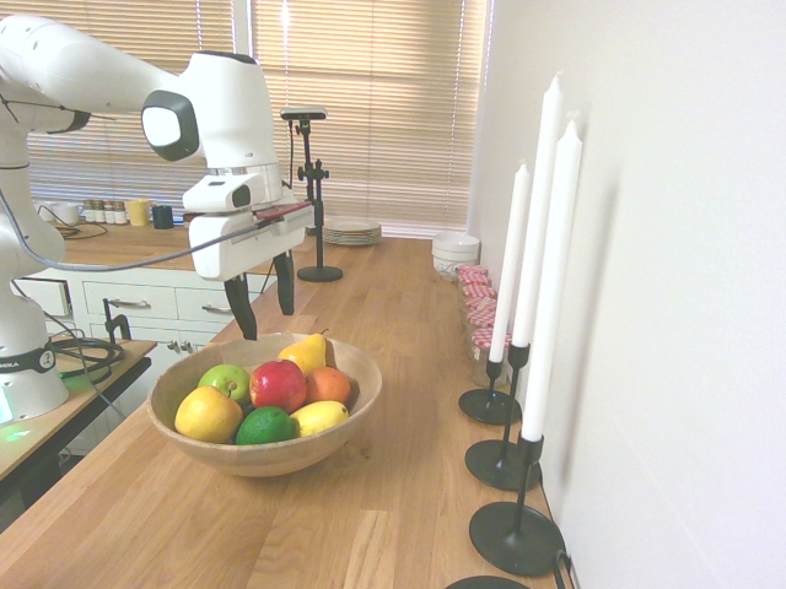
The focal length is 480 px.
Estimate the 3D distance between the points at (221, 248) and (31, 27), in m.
0.463
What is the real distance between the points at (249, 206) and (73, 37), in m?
0.381
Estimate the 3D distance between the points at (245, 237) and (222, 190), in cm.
6.6
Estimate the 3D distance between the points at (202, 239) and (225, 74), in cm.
18.5
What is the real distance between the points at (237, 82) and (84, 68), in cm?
28.8
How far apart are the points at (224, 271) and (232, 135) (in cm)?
15.7
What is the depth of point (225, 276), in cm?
56.1
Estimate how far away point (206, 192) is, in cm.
55.1
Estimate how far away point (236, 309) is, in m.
0.618
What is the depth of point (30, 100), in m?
0.748
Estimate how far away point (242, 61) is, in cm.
54.1
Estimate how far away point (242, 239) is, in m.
0.584
